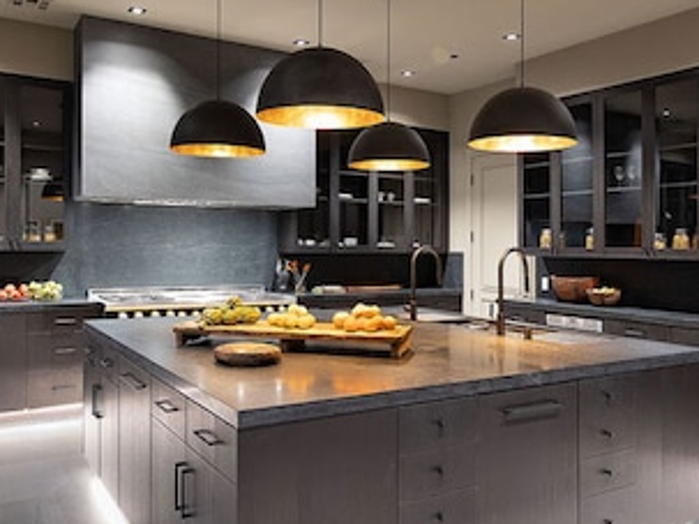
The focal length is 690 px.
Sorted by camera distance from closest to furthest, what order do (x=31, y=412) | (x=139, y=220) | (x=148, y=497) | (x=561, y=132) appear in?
(x=148, y=497), (x=561, y=132), (x=31, y=412), (x=139, y=220)

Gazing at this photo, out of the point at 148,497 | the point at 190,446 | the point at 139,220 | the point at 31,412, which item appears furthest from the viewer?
the point at 139,220

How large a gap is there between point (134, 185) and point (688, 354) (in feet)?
13.1

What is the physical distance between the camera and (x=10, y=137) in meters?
5.19

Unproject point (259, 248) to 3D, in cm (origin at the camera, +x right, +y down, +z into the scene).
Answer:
(-89, -13, 665)

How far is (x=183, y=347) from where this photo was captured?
293 cm

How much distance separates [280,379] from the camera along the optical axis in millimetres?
2310

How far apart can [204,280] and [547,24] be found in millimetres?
3608

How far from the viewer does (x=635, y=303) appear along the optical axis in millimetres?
5782

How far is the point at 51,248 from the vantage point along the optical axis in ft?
17.5

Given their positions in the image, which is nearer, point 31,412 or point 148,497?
point 148,497

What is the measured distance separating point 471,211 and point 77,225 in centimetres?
400

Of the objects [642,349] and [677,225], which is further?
[677,225]

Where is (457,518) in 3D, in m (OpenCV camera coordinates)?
(0.36, 0.86, 2.31)

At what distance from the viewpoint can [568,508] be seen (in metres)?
2.64

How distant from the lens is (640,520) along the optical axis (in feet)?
9.54

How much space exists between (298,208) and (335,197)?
1.59 ft

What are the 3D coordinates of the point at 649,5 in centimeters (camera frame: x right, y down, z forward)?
(209, -179, 502)

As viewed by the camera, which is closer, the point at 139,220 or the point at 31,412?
the point at 31,412

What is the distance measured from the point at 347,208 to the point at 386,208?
50cm

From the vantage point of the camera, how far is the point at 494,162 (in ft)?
23.6

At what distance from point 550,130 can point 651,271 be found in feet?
9.82

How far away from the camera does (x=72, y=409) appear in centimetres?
519
